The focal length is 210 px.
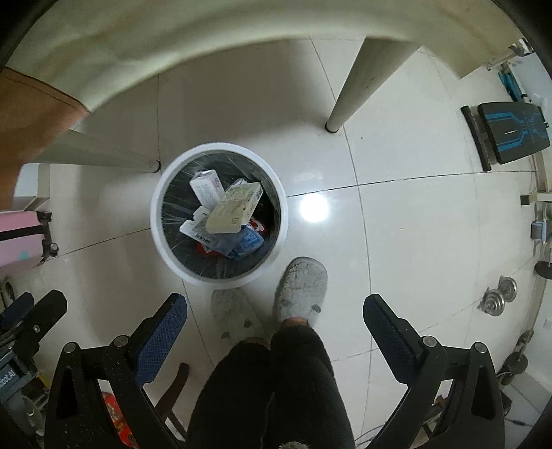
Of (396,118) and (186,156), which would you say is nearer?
(186,156)

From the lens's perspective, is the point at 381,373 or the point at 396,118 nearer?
the point at 396,118

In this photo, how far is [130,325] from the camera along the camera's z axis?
476mm

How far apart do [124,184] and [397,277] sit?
71.7 cm

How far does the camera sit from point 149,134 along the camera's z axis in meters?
0.421

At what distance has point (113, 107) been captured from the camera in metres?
0.406

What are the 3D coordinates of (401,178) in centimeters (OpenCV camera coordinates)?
(29.8, -13.3, 41.7)

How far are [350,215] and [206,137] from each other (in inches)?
14.07

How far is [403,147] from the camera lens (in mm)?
408

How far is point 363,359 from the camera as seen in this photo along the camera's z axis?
1.526ft

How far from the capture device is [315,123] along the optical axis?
413 mm

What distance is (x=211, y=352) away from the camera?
1.541 feet

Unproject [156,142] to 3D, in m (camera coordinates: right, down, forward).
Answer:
(-0.283, -0.225, 0.422)

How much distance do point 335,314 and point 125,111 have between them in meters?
0.772

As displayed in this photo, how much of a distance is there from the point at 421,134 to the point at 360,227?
311mm

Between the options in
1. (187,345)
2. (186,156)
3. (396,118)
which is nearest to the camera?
(186,156)

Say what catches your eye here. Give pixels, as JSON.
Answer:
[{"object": "black-and-blue case", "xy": [514, 136]}]

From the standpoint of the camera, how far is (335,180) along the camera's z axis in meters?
0.426
